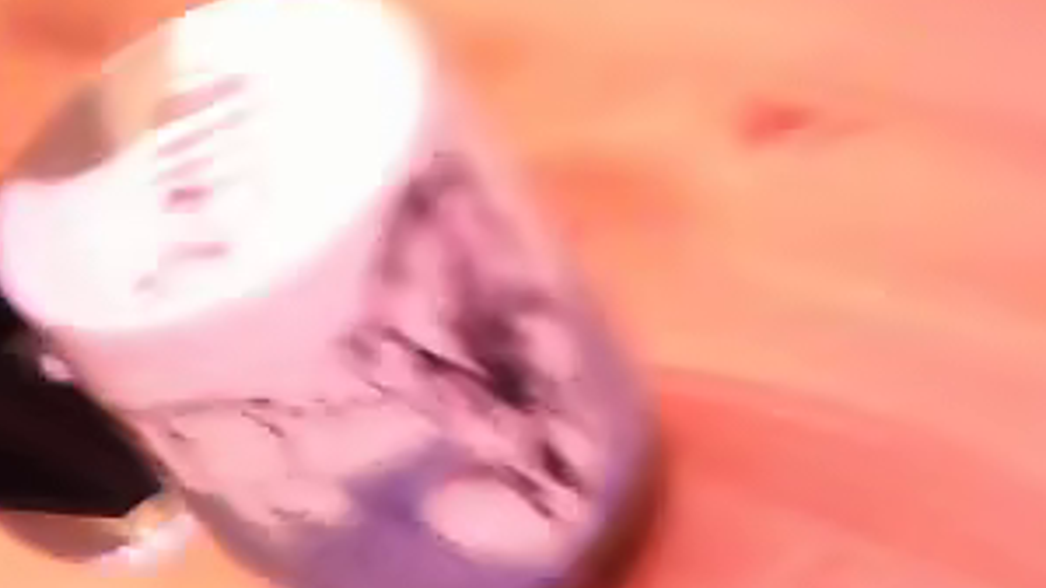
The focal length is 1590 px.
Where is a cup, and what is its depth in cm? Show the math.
Pixel: (267, 239)
Edge pixels: (152, 452), (531, 206)
Size in the image = √((531 - 152)² + (452 - 206)²) = 452 px
Physical size ≈ 7.0 cm
Distance = focal length · physical size / size in the image = 1590 · 7.0 / 452 = 24.6 cm
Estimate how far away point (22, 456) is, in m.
0.26
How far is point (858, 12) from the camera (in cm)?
38.2
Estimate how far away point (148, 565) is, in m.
0.35
